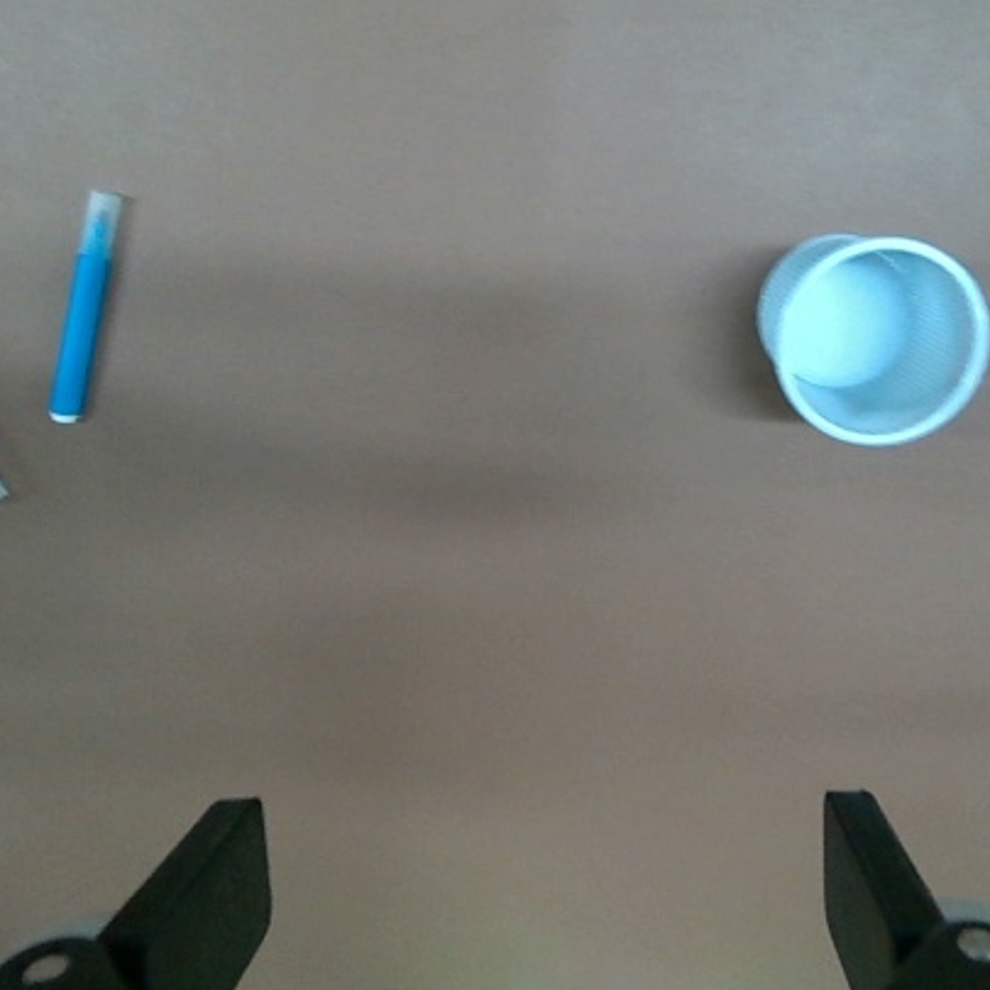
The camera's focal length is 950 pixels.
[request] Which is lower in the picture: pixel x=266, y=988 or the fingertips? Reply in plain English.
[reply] Pixel x=266, y=988 is lower in the picture.
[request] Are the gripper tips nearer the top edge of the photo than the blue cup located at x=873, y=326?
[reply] No.
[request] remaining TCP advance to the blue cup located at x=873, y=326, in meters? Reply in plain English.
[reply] Looking down the gripper's axis, the fingertips are behind the blue cup located at x=873, y=326 by 0.340m.
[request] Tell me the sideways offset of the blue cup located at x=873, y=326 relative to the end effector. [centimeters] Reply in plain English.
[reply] In the left-right direction, the blue cup located at x=873, y=326 is displaced from the claw by 15.1cm right.
